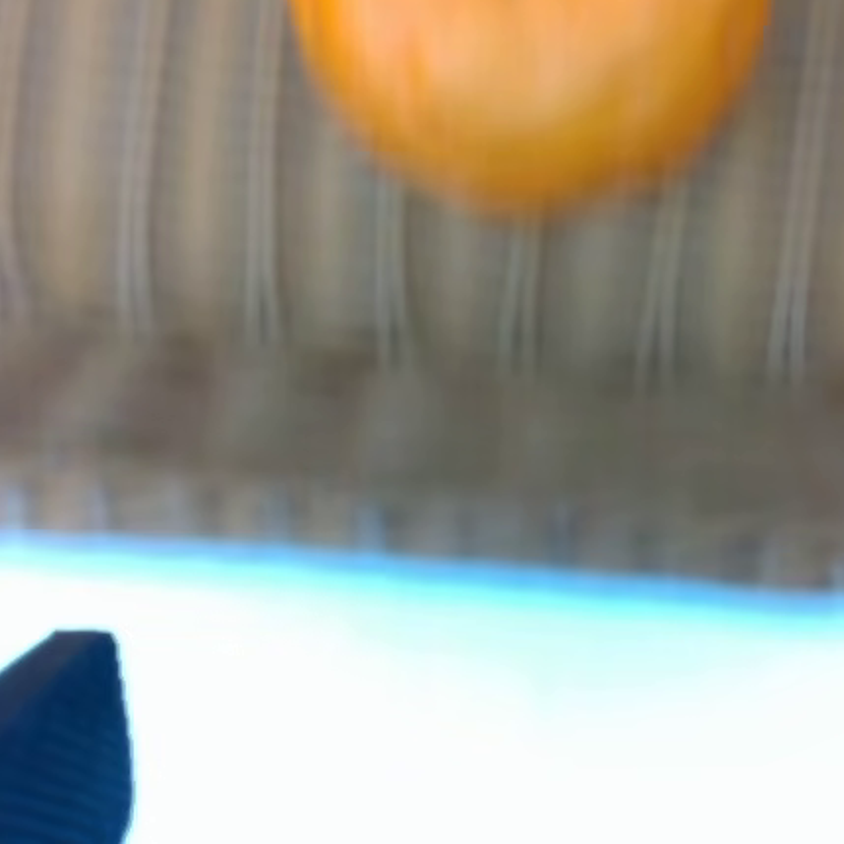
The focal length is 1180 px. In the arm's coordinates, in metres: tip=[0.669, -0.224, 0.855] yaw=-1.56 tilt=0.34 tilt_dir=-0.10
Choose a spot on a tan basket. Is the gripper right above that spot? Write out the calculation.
Tan basket: at (833, 362)
Where the gripper would land: (523, 565)
Error right in the picture ≈ 0.067 m
Error up in the picture ≈ 0.026 m
Picture right, in the arm's axes = (cos(yaw), sin(yaw)) = (cos(-1.56), sin(-1.56)) = (0.011, -1.000)
Picture up, in the arm's axes = (-sin(yaw), cos(yaw)) = (1.000, 0.011)
Move = error right × picture right + error up × picture up = 0.067 × (0.011, -1.000) + 0.026 × (1.000, 0.011) = (0.027, -0.067) m
New position = tip + move = (0.669, -0.224) + (0.027, -0.067) = (0.696, -0.291) m
Distance to move = √(0.027² + (-0.067)²) = 0.072 m
Lined up (within 0.02 m)? 0.072 ≥ 0.02, so no
